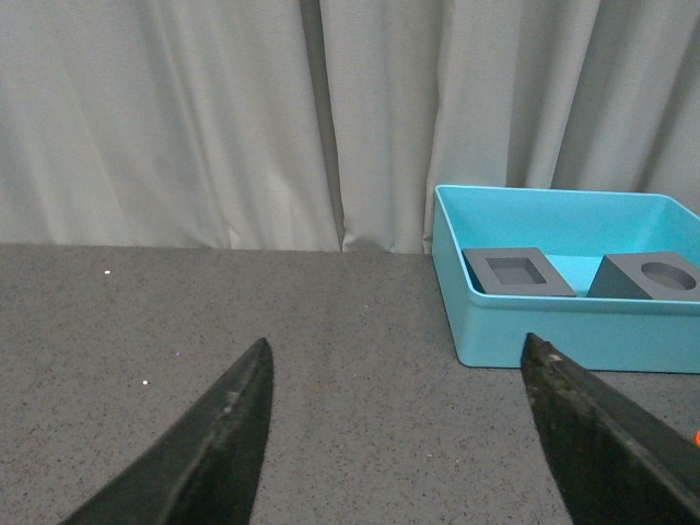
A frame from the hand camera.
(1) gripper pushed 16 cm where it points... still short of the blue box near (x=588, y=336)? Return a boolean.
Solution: True
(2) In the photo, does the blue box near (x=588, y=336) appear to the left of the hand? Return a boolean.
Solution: False
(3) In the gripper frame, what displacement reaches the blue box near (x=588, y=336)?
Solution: 22.3 cm right, then 19.6 cm down, then 25.2 cm forward
